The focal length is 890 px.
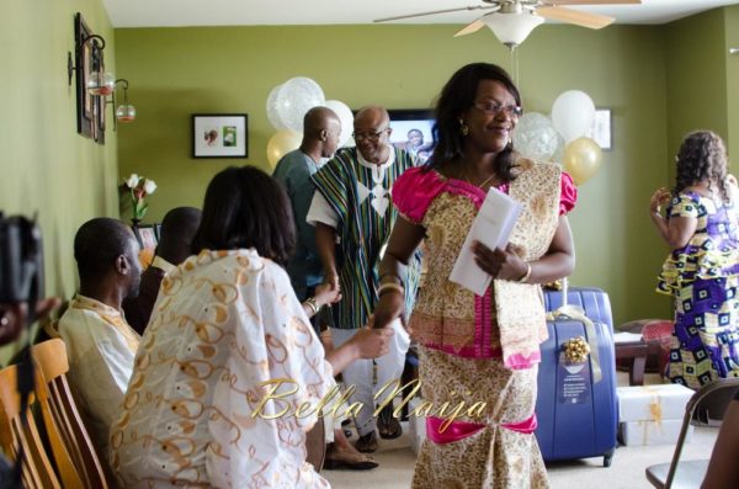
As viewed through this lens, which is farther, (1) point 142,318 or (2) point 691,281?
(2) point 691,281

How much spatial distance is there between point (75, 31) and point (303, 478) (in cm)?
285

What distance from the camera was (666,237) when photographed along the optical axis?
4.57m

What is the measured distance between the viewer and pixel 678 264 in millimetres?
4609

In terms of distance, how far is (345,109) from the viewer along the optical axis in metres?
6.30

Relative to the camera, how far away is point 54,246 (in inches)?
118

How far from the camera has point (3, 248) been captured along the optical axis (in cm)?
83

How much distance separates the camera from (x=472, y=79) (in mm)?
2191

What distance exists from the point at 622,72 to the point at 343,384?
4363 millimetres

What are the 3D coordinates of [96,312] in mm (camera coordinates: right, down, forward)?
(-728, 181, 2381)

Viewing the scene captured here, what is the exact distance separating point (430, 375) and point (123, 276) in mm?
916

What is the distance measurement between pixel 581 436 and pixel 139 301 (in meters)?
1.84

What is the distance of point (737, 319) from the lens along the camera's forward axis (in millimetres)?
4574

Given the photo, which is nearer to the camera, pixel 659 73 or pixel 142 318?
pixel 142 318

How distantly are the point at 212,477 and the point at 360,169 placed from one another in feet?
7.28

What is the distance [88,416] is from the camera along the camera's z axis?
2.28 metres

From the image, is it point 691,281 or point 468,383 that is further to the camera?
point 691,281

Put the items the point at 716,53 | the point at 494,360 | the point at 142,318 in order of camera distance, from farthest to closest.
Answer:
the point at 716,53 → the point at 142,318 → the point at 494,360

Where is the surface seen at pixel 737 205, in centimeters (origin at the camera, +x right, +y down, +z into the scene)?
(191, -20, 464)

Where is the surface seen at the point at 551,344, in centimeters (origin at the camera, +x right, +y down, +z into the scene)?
(73, 40, 358)

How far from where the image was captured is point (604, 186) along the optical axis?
7223 millimetres

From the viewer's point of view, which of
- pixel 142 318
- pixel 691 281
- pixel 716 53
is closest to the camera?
pixel 142 318

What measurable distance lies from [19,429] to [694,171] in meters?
3.74
